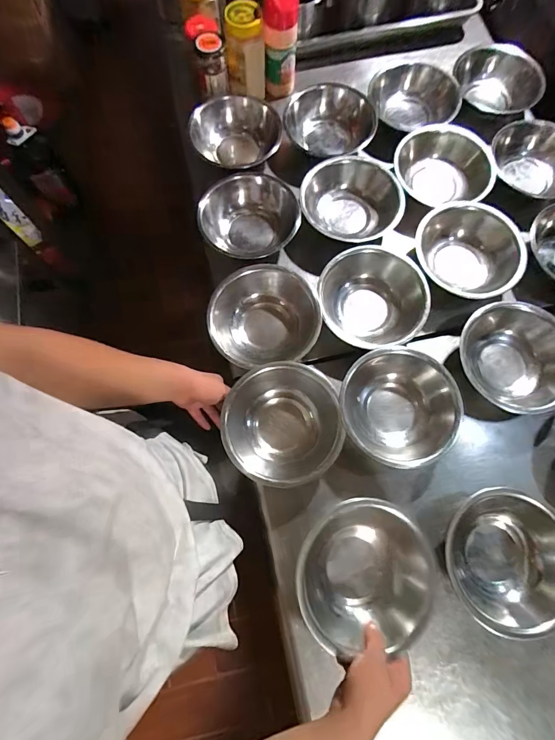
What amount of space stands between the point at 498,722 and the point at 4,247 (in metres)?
1.650

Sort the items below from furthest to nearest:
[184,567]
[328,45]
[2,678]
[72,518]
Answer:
[328,45] → [184,567] → [72,518] → [2,678]

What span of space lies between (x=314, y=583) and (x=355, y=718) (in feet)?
0.473

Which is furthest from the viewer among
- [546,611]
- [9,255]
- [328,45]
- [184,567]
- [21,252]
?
[21,252]

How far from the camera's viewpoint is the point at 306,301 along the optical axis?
0.638 meters

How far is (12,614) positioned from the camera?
193 mm

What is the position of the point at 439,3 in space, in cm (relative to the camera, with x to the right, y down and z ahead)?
(39.1, -88.3, 91.2)

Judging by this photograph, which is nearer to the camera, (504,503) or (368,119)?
(504,503)

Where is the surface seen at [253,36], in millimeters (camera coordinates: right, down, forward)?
(-50, -693, 782)

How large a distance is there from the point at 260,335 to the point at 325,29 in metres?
0.771

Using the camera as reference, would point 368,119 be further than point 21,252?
No

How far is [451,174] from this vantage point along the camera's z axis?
0.795m

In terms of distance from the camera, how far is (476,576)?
1.870 ft

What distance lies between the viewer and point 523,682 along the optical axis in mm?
546

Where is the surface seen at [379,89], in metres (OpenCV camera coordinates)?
(0.228, -0.630, 0.845)

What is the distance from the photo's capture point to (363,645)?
0.457 m

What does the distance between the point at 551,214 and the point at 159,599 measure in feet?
3.052

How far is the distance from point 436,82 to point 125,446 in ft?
3.200

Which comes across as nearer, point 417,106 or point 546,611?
point 546,611

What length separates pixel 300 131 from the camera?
85.4 centimetres

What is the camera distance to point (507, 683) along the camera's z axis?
542mm

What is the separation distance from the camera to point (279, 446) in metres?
0.616
